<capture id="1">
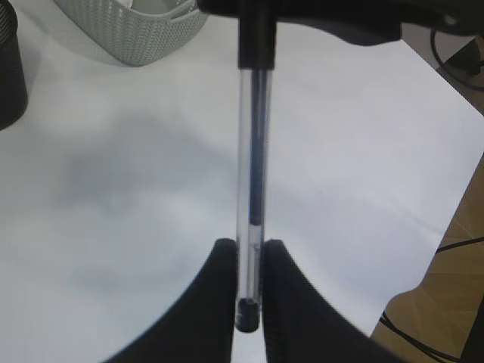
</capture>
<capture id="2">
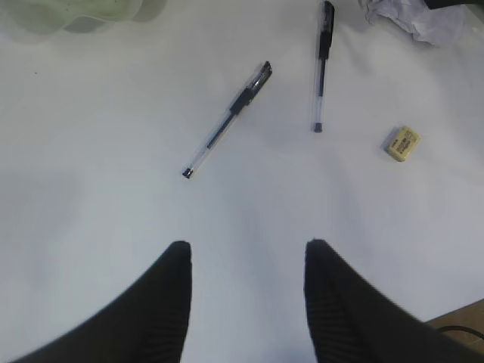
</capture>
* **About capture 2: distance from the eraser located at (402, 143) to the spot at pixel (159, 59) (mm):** 270
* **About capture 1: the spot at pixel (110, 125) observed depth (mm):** 397
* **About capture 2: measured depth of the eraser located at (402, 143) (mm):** 396
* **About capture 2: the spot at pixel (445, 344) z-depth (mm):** 65
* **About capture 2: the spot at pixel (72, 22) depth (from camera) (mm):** 383
